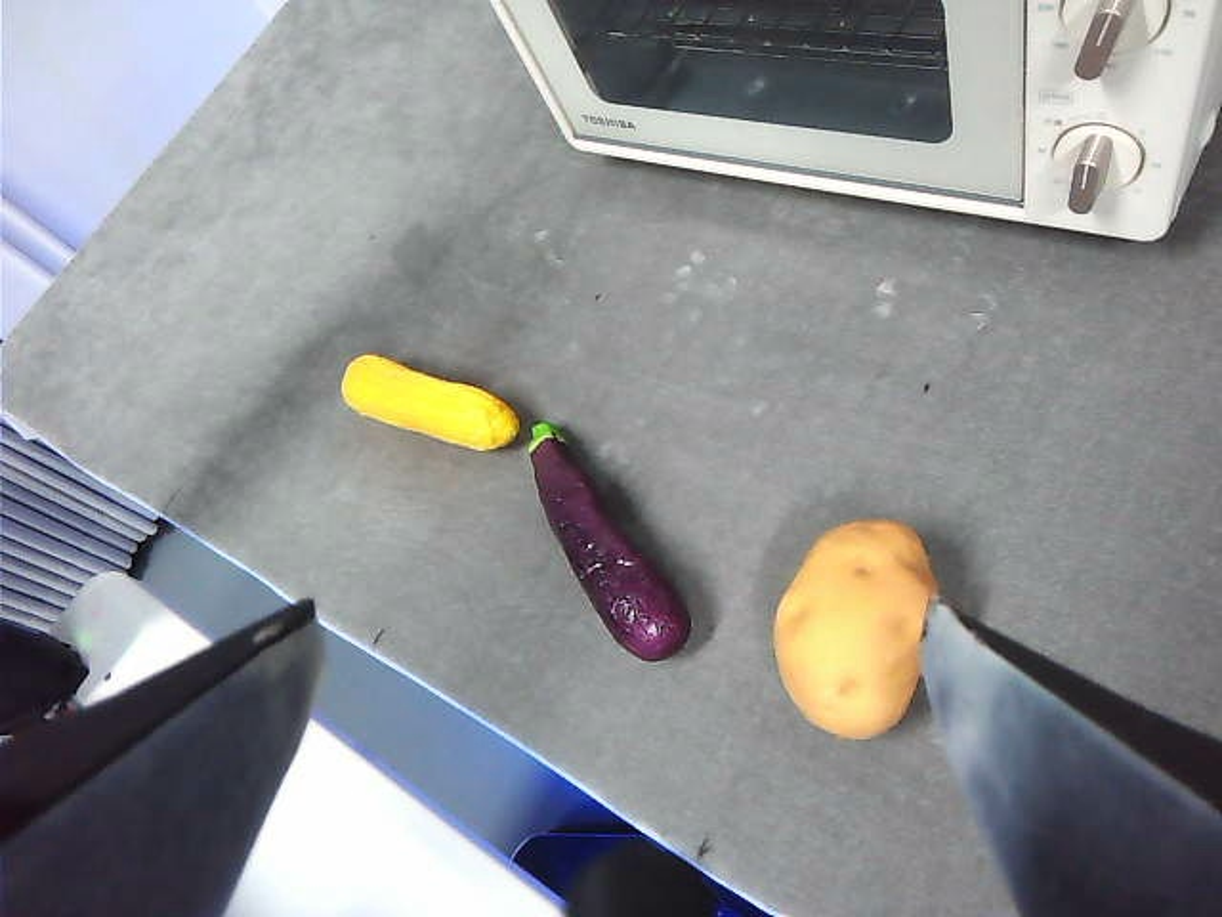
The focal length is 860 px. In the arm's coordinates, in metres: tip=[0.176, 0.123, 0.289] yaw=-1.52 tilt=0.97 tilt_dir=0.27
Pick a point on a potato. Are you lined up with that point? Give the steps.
Potato: at (850, 612)
Where the gripper would land, going straight down: (827, 860)
Gap right in the picture ≈ 0.026 m
Gap up in the picture ≈ 0.083 m
Picture right, in the arm's axes = (cos(yaw), sin(yaw)) = (cos(-1.52), sin(-1.52)) = (0.051, -0.999)
Picture up, in the arm's axes = (-sin(yaw), cos(yaw)) = (0.999, 0.051)
Move = gap right · picture right + gap up · picture up = 0.026 · (0.051, -0.999) + 0.083 · (0.999, 0.051) = (0.084, -0.022) m
New position = tip + move = (0.176, 0.123) + (0.084, -0.022) = (0.260, 0.101) m
Length of the move = √(0.084² + (-0.022)²) = 0.087 m
Lined up (within 0.02 m)? 0.087 ≥ 0.02, so no
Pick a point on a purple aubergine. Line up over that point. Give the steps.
Purple aubergine: at (638, 606)
Where the gripper would land, going straight down: (827, 860)
Gap right in the picture ≈ -0.072 m
Gap up in the picture ≈ 0.107 m
Picture right, in the arm's axes = (cos(yaw), sin(yaw)) = (cos(-1.52), sin(-1.52)) = (0.051, -0.999)
Picture up, in the arm's axes = (-sin(yaw), cos(yaw)) = (0.999, 0.051)
Move = gap right · picture right + gap up · picture up = -0.072 · (0.051, -0.999) + 0.107 · (0.999, 0.051) = (0.103, 0.077) m
New position = tip + move = (0.176, 0.123) + (0.103, 0.077) = (0.279, 0.200) m
Length of the move = √(0.103² + 0.077²) = 0.129 m
Lined up before the move (within 0.02 m)? 0.129 ≥ 0.02, so no
